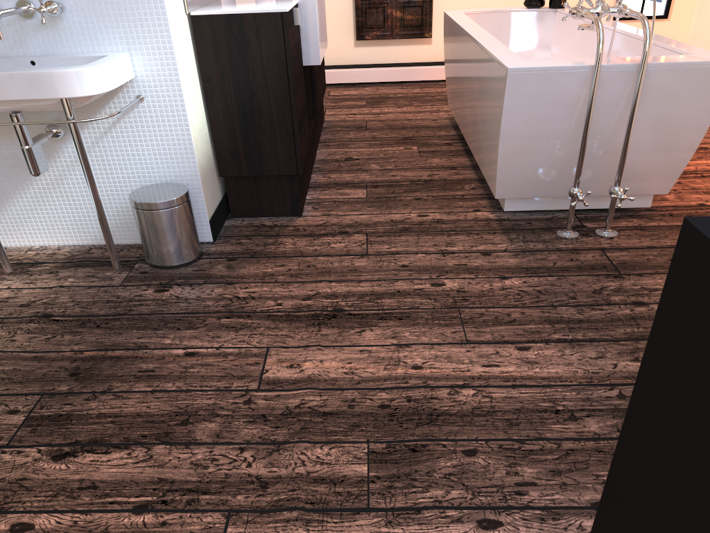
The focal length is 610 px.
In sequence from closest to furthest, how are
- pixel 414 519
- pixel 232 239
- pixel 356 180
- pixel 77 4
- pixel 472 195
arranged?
pixel 414 519 → pixel 77 4 → pixel 232 239 → pixel 472 195 → pixel 356 180

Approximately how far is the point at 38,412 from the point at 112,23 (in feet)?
4.37

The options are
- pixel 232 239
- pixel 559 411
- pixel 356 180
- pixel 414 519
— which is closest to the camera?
pixel 414 519

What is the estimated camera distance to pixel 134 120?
7.53 feet

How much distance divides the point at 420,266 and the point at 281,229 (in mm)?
690

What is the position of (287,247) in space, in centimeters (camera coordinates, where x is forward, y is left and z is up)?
(250, 27, 18)

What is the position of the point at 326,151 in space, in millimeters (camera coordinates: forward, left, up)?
(3650, 167, 828)

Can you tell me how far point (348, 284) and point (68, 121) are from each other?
1059 millimetres

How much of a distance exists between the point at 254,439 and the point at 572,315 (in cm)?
109

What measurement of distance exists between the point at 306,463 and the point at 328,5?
4.73 m

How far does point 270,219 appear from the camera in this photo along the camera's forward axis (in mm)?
2762

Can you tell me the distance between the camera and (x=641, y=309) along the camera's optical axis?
1.99m

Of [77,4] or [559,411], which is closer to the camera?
[559,411]

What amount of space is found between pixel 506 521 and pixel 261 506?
533mm

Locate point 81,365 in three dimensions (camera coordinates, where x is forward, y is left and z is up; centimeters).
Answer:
(184, 82, -22)

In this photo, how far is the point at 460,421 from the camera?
1.57 metres

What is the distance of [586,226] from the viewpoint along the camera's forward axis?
101 inches

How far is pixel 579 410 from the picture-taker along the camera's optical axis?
5.21 feet

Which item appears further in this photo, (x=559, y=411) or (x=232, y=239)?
(x=232, y=239)

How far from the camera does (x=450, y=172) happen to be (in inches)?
128

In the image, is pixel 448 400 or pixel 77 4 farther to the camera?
pixel 77 4

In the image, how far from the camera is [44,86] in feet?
6.23

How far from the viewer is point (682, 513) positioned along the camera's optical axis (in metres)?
0.73
